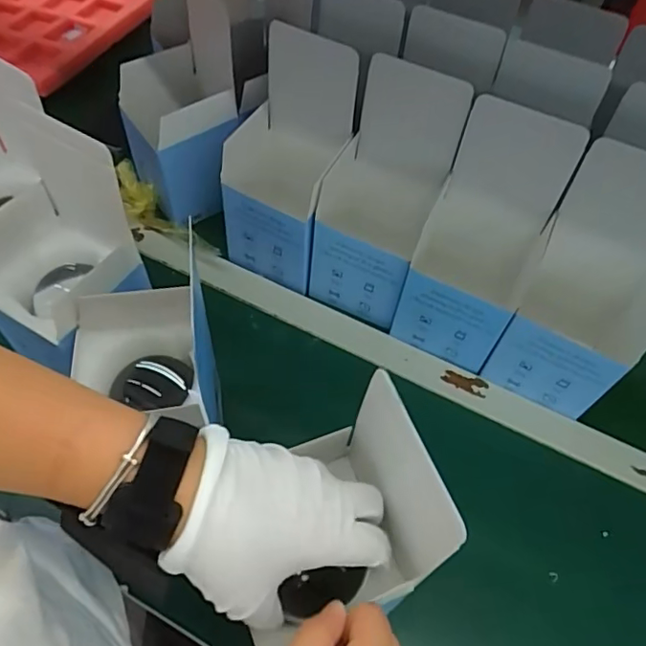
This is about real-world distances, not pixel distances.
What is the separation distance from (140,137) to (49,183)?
0.566ft

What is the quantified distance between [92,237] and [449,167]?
348mm

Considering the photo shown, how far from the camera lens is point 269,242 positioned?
23.75 inches

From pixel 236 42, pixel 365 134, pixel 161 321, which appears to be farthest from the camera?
pixel 236 42

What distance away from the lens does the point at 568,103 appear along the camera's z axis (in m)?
0.559

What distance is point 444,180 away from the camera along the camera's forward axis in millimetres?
554

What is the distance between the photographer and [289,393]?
1.961 feet

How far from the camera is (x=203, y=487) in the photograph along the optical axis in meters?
0.266

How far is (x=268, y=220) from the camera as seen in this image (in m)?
0.575

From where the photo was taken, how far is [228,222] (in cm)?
61.3

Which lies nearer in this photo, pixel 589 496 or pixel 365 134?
pixel 589 496

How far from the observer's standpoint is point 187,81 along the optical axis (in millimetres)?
673

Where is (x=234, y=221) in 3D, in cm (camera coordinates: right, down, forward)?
(-9.7, -11.1, 60.6)

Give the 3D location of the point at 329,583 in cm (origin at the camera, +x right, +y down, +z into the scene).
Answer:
(0.4, 16.0, 33.7)

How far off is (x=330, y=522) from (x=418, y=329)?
31.2cm

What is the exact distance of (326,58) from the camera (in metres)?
0.516

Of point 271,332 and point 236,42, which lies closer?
point 271,332

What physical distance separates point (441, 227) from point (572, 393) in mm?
215

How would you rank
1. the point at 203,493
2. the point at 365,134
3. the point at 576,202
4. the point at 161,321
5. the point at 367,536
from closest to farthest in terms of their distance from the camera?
the point at 203,493
the point at 367,536
the point at 161,321
the point at 576,202
the point at 365,134

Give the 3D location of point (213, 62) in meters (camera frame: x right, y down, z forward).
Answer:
(-0.128, -0.305, 0.647)

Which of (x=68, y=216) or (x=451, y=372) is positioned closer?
(x=68, y=216)

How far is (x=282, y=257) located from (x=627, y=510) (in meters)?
0.425
